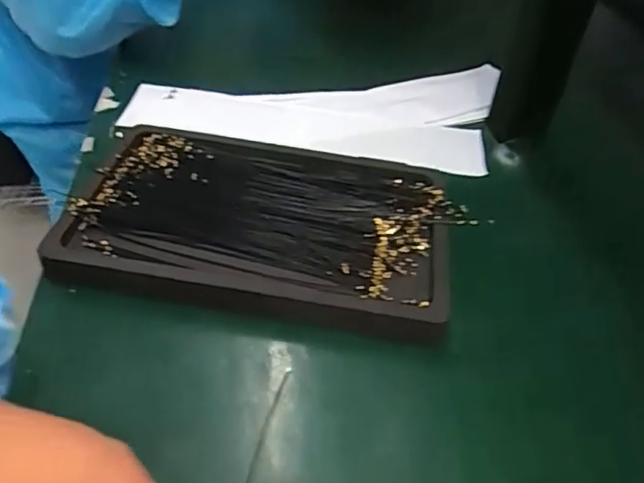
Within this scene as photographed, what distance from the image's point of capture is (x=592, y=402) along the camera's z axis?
1.791 feet

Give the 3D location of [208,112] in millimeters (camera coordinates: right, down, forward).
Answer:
(-105, -119, 521)

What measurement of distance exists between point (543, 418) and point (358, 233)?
32.4 cm

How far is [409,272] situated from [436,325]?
0.047 metres

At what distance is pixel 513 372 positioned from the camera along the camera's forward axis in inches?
21.81

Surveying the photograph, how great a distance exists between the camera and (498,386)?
55.8 centimetres

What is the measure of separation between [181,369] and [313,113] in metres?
0.285

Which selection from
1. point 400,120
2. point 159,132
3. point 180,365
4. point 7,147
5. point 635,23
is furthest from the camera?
point 7,147

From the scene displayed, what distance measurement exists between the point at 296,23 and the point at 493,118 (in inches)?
19.67

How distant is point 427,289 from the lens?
0.342 m

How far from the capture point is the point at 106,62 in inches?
27.34

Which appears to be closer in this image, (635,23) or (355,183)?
(355,183)

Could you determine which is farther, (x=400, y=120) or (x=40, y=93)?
(x=40, y=93)

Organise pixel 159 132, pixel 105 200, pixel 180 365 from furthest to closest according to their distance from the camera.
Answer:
pixel 159 132 > pixel 105 200 > pixel 180 365

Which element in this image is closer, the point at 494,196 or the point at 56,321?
the point at 56,321

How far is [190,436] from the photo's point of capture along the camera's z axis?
0.287m

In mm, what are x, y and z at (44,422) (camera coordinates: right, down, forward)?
(-97, 63, 195)

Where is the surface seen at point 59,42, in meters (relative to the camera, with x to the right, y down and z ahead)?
(-0.259, -0.196, 0.555)

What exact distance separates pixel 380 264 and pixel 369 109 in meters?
0.211

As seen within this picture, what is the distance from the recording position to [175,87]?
0.517 metres

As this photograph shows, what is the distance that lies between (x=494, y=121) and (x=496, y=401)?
27.5 cm

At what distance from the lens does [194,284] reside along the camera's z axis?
32.8cm

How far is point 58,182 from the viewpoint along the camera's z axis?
882 millimetres
